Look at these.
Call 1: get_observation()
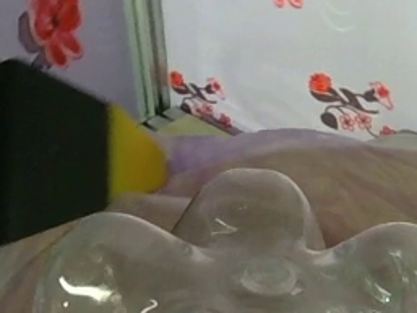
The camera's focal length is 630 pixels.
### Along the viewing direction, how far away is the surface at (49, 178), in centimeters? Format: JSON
{"value_cm": 20.7}

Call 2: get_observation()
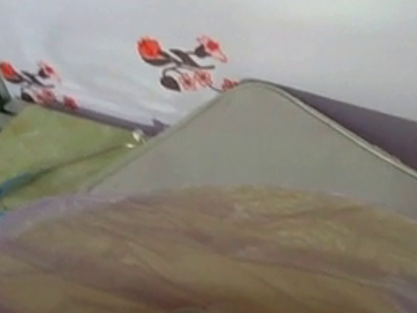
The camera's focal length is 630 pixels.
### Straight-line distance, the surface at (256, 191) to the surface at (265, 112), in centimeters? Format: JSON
{"value_cm": 35.3}

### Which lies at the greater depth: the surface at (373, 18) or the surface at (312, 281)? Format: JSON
{"value": "surface at (373, 18)"}

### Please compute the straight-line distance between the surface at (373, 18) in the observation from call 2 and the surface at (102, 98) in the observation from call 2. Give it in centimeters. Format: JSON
{"value_cm": 35.5}

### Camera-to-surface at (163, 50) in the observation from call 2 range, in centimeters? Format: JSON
{"value_cm": 64.9}

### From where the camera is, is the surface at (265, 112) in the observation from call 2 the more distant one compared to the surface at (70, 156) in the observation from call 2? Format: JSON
{"value": false}

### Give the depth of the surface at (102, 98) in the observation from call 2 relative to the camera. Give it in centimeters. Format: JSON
{"value_cm": 75.0}

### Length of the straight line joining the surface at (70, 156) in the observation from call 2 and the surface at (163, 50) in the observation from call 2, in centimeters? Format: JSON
{"value_cm": 16.5}

